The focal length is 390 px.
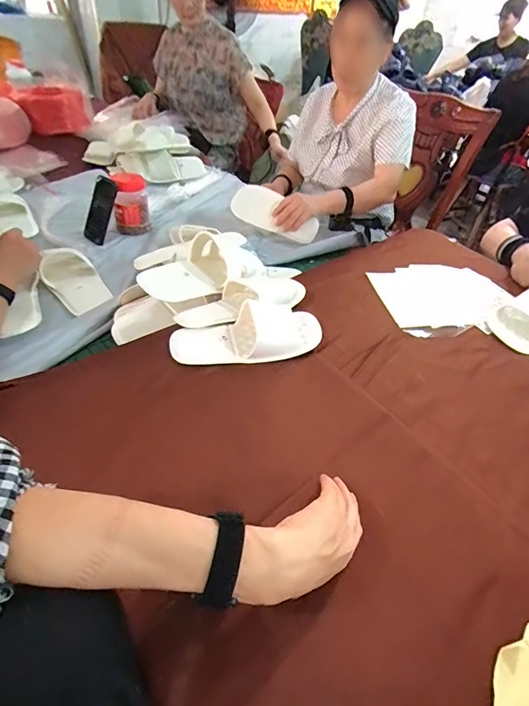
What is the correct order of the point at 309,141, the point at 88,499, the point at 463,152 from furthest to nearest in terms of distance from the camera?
the point at 463,152 > the point at 309,141 > the point at 88,499

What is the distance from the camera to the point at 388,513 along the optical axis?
41.8 cm

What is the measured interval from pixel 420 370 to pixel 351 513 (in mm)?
292

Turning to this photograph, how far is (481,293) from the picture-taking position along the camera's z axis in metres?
0.74

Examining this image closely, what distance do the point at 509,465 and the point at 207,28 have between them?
74.00 inches

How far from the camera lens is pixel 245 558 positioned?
0.924ft

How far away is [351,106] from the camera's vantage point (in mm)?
1122

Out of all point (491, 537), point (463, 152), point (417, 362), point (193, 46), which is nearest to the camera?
point (491, 537)

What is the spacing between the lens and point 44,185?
121.1 cm

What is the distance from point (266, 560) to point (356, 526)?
12.9cm

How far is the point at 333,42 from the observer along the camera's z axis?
3.224 ft

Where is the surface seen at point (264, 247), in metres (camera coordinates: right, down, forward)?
(-0.001, -0.280, 1.023)

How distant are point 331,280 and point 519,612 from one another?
1.812 feet

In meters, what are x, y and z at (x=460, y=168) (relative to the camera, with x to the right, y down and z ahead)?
(0.723, -0.681, 1.425)

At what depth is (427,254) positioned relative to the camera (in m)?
0.86

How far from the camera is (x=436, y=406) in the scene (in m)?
0.54

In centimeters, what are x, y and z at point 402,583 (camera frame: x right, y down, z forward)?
(13.1, 21.8, 36.5)

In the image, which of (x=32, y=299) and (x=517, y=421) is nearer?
(x=517, y=421)

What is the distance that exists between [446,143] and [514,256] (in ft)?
2.72

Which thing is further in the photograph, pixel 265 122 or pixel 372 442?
pixel 265 122

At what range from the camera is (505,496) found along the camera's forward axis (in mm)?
445

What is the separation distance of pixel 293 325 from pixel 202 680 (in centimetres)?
43.7

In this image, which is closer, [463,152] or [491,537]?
[491,537]
